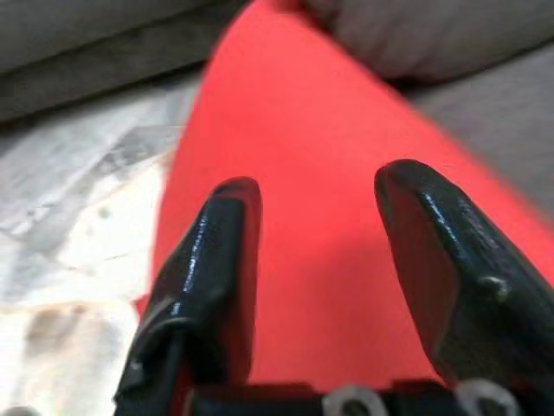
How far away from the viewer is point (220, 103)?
0.26 meters

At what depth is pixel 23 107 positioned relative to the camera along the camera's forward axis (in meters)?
0.84

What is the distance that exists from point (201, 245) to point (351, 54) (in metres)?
0.21

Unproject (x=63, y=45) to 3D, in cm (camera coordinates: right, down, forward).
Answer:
(-46.4, -34.1, 76.0)

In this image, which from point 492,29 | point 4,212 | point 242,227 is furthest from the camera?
point 4,212

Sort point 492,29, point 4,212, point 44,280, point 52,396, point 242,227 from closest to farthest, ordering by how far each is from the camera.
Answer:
point 242,227, point 492,29, point 52,396, point 44,280, point 4,212

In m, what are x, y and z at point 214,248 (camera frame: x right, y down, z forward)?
(-0.011, 0.008, 0.061)

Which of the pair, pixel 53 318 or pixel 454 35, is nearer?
pixel 454 35

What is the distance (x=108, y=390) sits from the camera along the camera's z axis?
0.54 metres

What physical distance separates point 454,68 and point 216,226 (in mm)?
203

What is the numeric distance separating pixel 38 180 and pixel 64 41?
325mm

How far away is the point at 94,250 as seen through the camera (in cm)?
70.3

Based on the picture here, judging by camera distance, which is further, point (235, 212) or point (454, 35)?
point (454, 35)

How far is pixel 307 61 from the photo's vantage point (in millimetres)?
201

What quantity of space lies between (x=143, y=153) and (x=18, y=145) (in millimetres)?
370

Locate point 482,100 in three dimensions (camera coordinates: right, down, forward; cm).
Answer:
(11.3, -5.6, 19.2)

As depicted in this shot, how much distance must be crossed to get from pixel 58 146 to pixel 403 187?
1.00 m

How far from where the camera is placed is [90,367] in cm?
56.4

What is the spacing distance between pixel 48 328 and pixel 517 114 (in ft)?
2.41

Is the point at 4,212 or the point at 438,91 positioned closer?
the point at 438,91

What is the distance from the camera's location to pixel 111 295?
24.89 inches

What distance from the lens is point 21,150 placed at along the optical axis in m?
0.90

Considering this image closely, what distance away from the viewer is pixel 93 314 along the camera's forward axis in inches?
24.28
